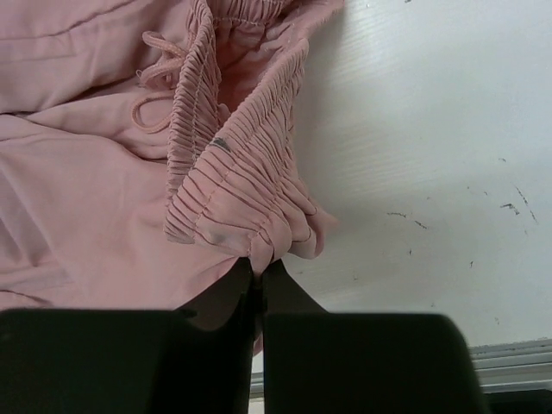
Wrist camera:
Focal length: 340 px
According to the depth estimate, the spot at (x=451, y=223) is 10.9 inches from the camera.
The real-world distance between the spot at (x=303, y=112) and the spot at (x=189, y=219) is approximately 6.9 inches.
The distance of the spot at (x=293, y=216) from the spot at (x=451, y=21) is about 8.3 inches.
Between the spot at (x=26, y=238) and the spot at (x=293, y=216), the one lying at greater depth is the spot at (x=26, y=238).
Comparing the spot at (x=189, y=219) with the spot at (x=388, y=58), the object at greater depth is the spot at (x=388, y=58).
